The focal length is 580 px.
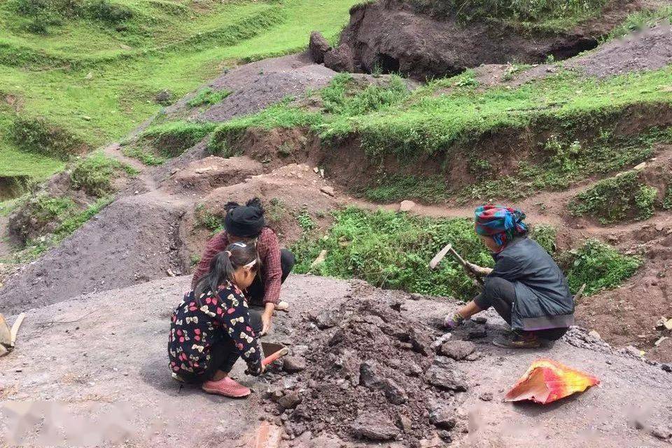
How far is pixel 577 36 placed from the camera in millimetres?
13680

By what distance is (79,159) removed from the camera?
47.2 feet

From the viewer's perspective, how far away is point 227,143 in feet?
39.1

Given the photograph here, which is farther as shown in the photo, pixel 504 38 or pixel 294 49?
pixel 294 49

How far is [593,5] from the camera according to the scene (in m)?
13.9

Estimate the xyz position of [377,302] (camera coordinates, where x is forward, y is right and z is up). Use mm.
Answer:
(5586, 401, -758)

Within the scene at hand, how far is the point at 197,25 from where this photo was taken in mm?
26406

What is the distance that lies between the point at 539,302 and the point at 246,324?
2.37 m

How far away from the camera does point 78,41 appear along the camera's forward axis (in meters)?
24.6

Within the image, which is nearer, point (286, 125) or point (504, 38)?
point (286, 125)

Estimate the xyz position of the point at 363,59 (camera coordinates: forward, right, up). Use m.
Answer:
(16.86, 0.80, 4.77)

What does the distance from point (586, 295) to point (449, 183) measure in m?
2.80

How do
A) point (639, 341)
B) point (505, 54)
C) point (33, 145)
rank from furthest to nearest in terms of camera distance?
point (33, 145) > point (505, 54) > point (639, 341)

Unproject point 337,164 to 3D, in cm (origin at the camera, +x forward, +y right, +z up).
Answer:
(1000, 2, 103)

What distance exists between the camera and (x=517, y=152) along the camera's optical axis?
8.06 metres

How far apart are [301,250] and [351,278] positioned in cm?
115

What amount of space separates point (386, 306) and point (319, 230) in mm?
3278

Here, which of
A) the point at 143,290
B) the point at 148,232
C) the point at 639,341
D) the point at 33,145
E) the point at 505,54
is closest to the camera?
the point at 639,341

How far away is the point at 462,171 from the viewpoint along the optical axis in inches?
330

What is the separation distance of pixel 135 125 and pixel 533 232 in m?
16.6

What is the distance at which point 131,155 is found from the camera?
1441 cm

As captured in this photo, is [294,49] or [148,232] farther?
[294,49]

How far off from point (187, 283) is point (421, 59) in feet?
33.9
